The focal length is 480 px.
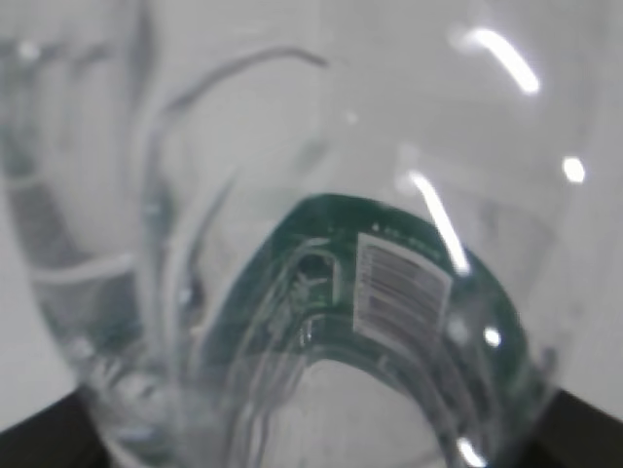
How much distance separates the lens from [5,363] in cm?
32.0
